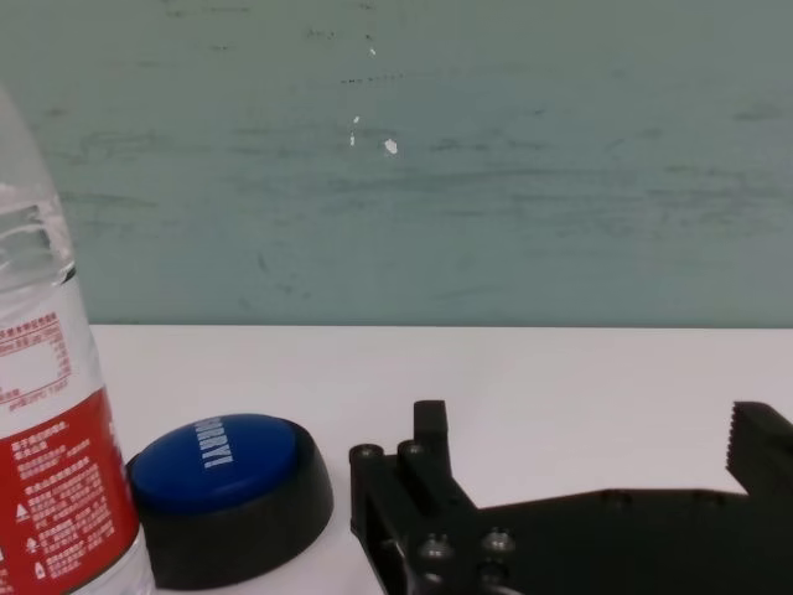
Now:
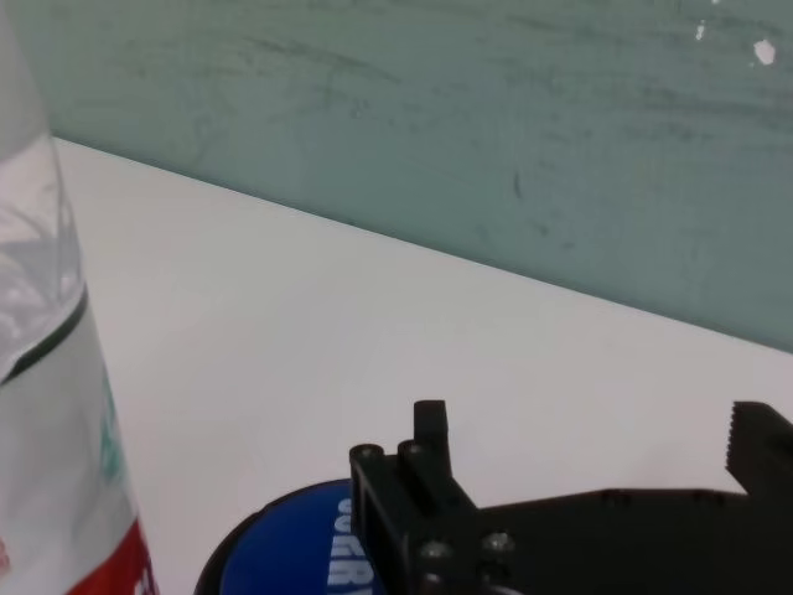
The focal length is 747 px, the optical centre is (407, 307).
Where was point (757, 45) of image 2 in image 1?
[386, 143]
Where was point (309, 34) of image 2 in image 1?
[74, 184]
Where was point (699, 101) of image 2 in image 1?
[363, 182]
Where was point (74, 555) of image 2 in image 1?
[96, 376]
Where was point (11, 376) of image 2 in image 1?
[69, 280]
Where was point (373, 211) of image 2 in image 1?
[153, 309]
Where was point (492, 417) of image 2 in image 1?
[281, 400]
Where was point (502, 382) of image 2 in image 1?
[283, 382]
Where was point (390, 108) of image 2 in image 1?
[153, 226]
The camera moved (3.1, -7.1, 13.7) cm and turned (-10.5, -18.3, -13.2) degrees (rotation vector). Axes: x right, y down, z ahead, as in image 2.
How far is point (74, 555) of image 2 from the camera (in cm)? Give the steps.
In image 1: (96, 376)
Lens distortion: small
Corrected for the turn = (96, 376) rotated by (10.5, 18.3, 13.2) degrees = (357, 197)
Shift in y = 197 - 555 = -358 px
Pixels from centre = 197 - 307 = -110 px
Depth = (focal length × move down - pixels from centre × move ahead) / shift = (747 × (-7.1) - (-110) × 13.7) / (-358) = (-5303.7 - (-1507)) / (-358) = -3796.7 / (-358) = 10.6 cm
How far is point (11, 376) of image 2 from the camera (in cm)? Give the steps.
In image 1: (69, 280)
Lens distortion: small
Corrected for the turn = (69, 280) rotated by (10.5, 18.3, 13.2) degrees = (350, 102)
Shift in x = 350 - 11 = 339 px
Pixels from centre = 350 - 407 = -57 px
Depth = (focal length × move right - pixels from centre × move ahead) / shift = (747 × 3.1 - (-57) × 13.7) / 339 = (2315.7 - (-780.9)) / 339 = 3096.6 / 339 = 9.1 cm
